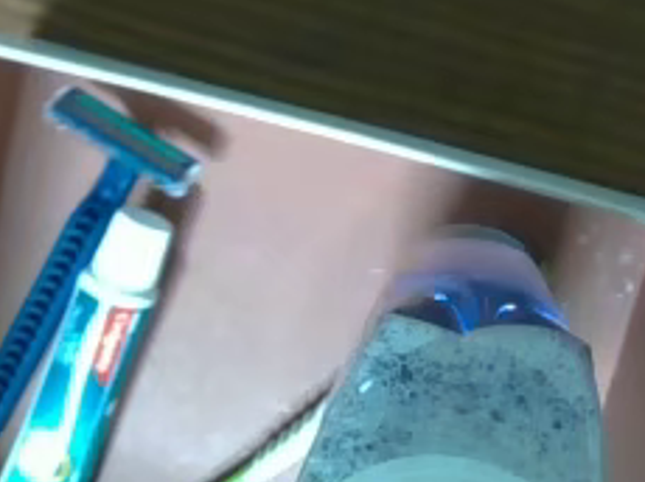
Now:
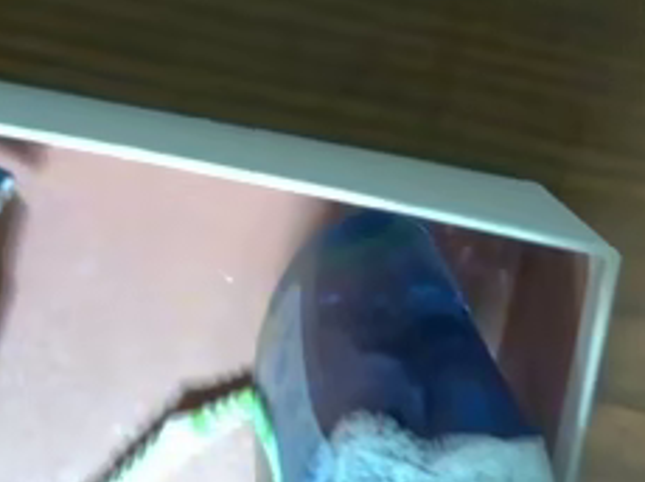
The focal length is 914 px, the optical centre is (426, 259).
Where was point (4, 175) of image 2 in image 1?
[191, 161]
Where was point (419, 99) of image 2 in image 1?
[565, 120]
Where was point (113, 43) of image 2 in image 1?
[295, 52]
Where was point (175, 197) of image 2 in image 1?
[336, 194]
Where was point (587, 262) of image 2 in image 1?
out of view
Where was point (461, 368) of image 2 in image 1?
moved
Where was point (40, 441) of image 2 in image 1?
[193, 407]
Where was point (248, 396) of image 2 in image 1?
hidden
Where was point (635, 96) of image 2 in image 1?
out of view
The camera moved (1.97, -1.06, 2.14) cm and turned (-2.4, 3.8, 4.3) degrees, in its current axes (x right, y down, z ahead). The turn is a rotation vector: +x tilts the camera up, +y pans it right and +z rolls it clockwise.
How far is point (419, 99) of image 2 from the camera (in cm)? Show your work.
Match in image 1: (565, 120)
Lens distortion: small
Without the rotation = (565, 120) rotated by (2.4, -3.8, -4.3) degrees = (492, 74)
Parallax in x = 492 - 419 = 73 px
Pixels from centre = 492 - 426 = 66 px
Depth = (focal length × move right - pixels from centre × move ahead) / parallax = (914 × 1.97 - 66 × 2.14) / 73 = (1800.58 - 141.24) / 73 = 1659.34 / 73 = 22.7 cm
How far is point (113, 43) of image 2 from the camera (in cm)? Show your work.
Match in image 1: (295, 52)
Lens distortion: small
Without the rotation = (295, 52) rotated by (2.4, -3.8, -4.3) degrees = (214, 22)
Parallax in x = 214 - 113 = 101 px
Pixels from centre = 214 - 426 = -212 px
Depth = (focal length × move right - pixels from centre × move ahead) / parallax = (914 × 1.97 - (-212) × 2.14) / 101 = (1800.58 - (-453.68)) / 101 = 2254.26 / 101 = 22.3 cm
